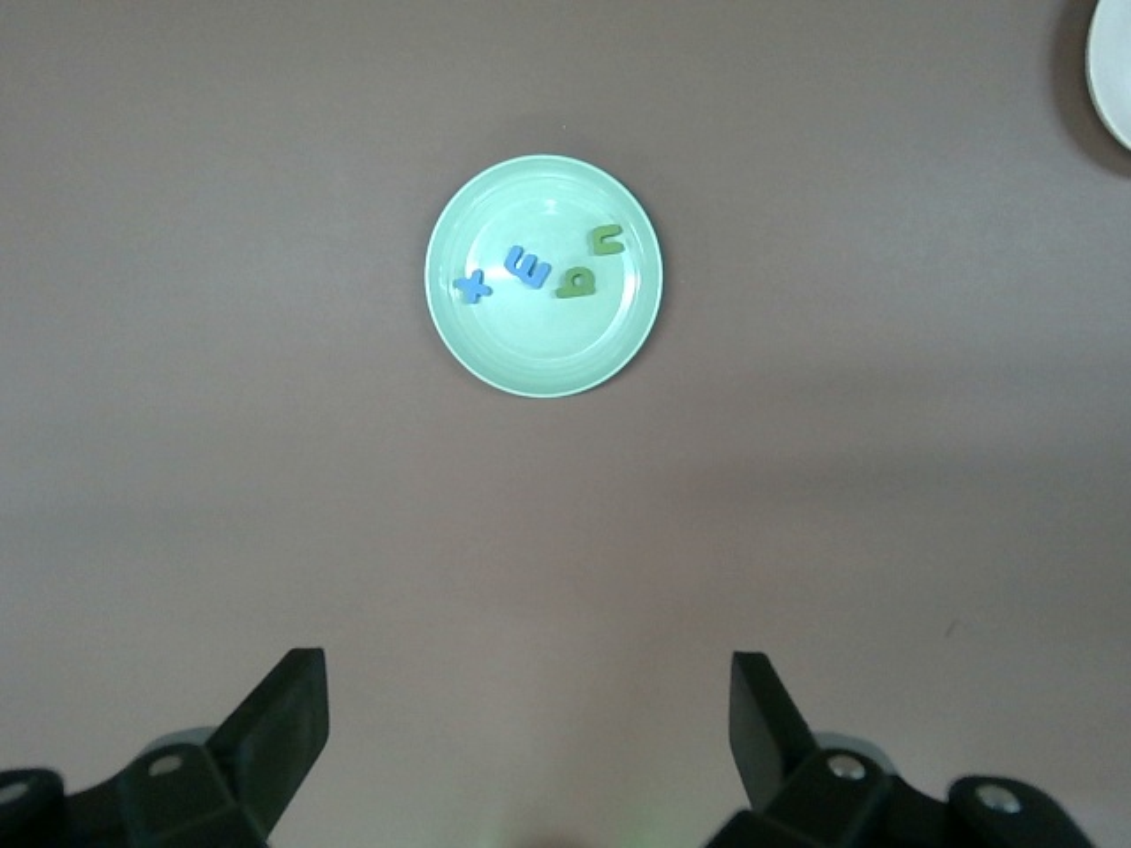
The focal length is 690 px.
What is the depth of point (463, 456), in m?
0.628
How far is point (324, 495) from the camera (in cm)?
64.1
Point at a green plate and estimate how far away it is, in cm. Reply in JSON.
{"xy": [543, 269], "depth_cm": 59.0}
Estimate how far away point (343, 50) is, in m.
0.569
